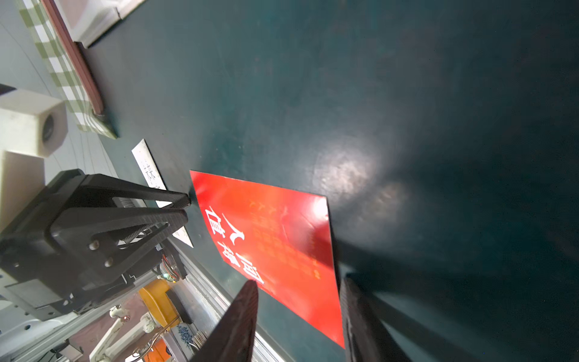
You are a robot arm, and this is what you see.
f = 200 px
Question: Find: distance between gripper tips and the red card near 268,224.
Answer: approx. 42 mm

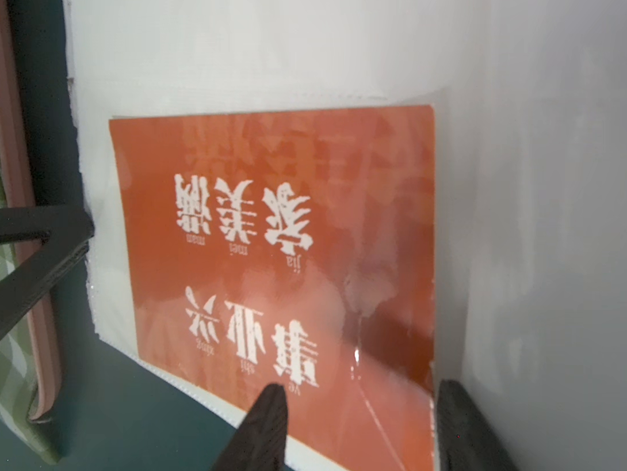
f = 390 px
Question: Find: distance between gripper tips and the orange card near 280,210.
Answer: approx. 57 mm

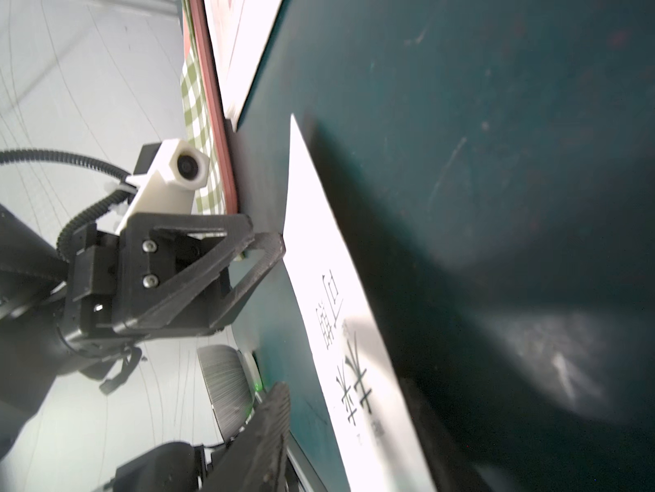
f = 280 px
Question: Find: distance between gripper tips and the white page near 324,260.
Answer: approx. 50 mm

